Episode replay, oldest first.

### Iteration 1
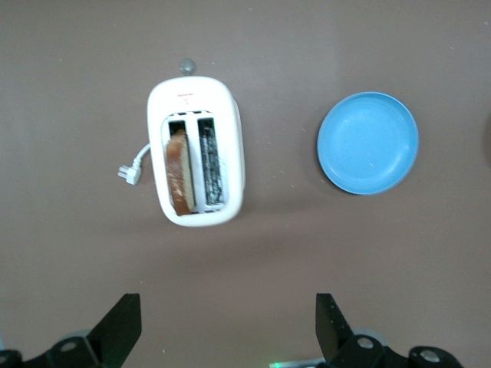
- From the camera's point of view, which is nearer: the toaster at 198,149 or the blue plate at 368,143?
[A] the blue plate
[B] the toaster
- B

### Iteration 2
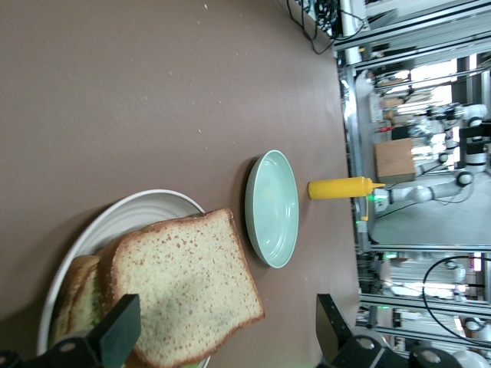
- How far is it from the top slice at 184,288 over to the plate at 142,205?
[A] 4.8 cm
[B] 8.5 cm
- B
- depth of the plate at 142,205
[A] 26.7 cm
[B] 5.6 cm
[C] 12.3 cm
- A
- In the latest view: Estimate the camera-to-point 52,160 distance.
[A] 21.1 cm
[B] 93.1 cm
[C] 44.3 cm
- A
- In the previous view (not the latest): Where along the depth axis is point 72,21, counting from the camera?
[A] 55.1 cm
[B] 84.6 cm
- A
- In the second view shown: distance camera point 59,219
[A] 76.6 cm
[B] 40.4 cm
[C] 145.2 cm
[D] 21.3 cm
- D
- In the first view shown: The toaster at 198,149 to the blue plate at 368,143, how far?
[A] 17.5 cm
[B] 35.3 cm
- B
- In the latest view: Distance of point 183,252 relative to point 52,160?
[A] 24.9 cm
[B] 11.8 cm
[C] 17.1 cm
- B
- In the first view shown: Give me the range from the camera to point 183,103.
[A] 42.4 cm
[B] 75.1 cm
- A
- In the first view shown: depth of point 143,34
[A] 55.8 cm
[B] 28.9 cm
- A
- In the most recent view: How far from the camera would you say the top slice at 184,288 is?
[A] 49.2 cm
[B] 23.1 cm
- B
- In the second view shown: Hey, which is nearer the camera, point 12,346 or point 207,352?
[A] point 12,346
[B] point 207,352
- A
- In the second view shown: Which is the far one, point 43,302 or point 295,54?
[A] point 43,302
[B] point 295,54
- B
